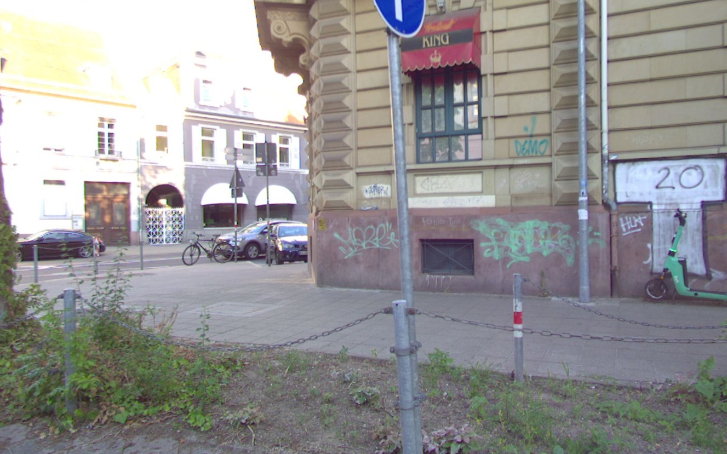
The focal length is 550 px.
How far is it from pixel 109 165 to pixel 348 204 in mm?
27283

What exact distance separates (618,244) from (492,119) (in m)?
2.54

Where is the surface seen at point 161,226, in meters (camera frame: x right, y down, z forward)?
(-13.77, -0.02, 38.23)

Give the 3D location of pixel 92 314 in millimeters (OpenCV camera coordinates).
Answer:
(-3809, 1203, 7955)

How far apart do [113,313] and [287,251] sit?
30.5 ft

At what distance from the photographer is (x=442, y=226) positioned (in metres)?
8.42

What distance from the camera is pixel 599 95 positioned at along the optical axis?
7473 mm

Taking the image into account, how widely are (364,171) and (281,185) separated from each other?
31317mm

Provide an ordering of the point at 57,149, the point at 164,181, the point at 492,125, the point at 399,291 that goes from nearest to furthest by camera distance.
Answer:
1. the point at 492,125
2. the point at 399,291
3. the point at 57,149
4. the point at 164,181

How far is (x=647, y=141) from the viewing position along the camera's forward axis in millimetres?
7311

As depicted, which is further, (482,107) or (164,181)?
(164,181)

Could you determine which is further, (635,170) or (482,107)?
(482,107)

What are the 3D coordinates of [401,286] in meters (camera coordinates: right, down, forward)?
(0.63, 0.93, 8.76)

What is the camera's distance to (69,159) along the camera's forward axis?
30.8 metres

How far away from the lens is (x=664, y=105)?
7.20 metres

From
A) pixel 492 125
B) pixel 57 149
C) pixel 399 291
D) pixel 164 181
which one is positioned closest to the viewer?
pixel 492 125

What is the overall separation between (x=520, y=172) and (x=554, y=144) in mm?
624

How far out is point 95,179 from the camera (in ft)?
104

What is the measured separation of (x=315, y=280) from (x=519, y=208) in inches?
152

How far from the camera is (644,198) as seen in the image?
24.2ft

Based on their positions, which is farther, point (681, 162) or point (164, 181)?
point (164, 181)

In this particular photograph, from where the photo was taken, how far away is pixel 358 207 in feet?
30.4

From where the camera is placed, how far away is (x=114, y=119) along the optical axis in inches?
1278
